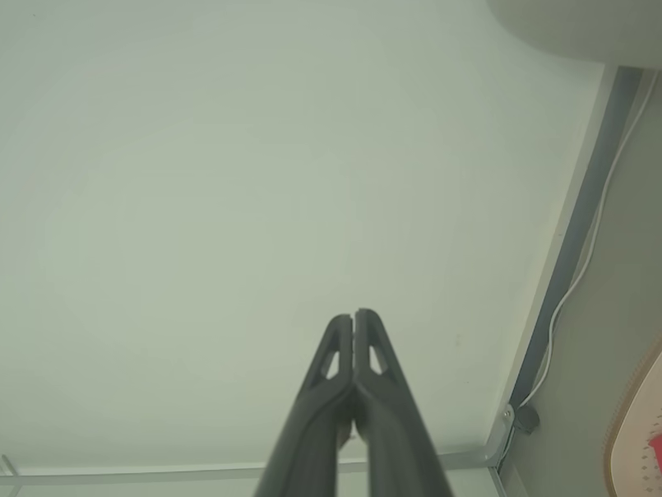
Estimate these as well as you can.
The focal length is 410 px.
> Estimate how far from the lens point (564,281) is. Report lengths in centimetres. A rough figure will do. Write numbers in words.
seventy-nine centimetres
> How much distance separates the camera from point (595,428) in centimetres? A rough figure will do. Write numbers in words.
seventy centimetres
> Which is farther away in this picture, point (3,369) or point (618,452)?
point (3,369)
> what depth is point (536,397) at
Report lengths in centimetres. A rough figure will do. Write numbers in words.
ninety centimetres
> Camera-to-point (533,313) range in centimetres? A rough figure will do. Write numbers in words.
eighty-three centimetres
